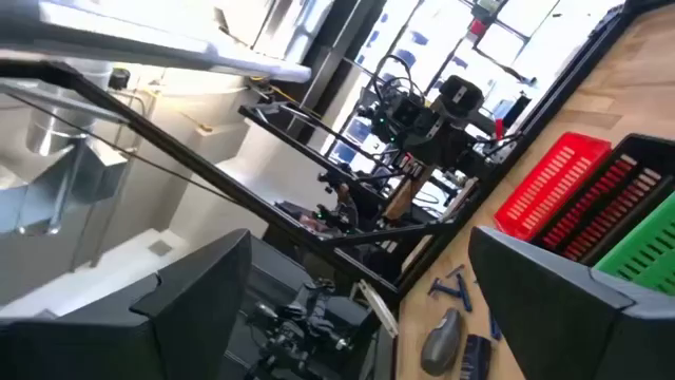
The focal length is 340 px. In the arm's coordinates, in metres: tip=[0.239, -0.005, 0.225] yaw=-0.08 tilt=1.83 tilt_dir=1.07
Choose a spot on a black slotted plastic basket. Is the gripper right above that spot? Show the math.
Black slotted plastic basket: at (627, 188)
Where the gripper would land: below the image
Error right in the image ≈ 0.202 m
Error up in the image ≈ 0.237 m
Image right, in the arm's axes = (cos(yaw), sin(yaw)) = (cos(-0.08), sin(-0.08)) = (0.997, -0.080)
Image up, in the arm's axes = (-sin(yaw), cos(yaw)) = (0.080, 0.997)
Move = error right * image right + error up * image up = 0.202 * (0.997, -0.080) + 0.237 * (0.080, 0.997) = (0.220, 0.220) m
Goal = tip + move = (0.239, -0.005) + (0.220, 0.220) = (0.459, 0.215) m
Length of the move = sqrt(0.220^2 + 0.220^2) = 0.311 m
Lined up (within 0.02 m)? 0.311 >= 0.02, so no
